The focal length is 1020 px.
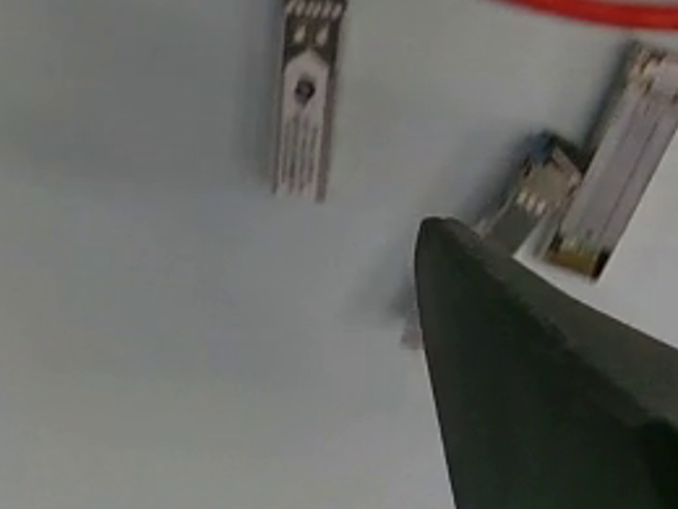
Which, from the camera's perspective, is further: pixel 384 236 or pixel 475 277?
pixel 384 236

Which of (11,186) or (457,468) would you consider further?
(11,186)

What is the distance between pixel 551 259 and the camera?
0.800ft

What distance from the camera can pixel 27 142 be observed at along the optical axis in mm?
246

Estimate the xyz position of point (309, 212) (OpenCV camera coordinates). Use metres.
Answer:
(-0.008, -0.010, 0.248)

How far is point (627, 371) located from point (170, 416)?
199mm

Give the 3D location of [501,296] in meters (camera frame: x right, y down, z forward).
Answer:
(0.017, 0.004, 0.116)

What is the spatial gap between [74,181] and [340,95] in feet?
0.232

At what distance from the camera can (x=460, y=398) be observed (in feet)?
0.435

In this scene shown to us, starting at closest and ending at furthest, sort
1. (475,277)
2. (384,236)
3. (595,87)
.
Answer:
(475,277) → (595,87) → (384,236)

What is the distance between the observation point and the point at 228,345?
0.267 meters

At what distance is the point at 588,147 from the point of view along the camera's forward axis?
23.4cm

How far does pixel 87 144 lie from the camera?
24.5 cm

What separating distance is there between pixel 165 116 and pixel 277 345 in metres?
0.066

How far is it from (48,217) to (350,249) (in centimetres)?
7.7

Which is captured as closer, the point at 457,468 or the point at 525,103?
the point at 457,468

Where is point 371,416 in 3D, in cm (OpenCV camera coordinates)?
(0.8, 4.1, 27.2)

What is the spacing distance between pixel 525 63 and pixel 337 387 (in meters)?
0.096

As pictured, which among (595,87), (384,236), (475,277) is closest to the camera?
(475,277)

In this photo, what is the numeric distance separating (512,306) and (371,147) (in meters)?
0.130

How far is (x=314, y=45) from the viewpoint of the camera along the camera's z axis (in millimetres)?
222

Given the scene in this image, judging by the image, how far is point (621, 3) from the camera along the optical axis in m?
0.216

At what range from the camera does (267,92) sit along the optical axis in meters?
0.235
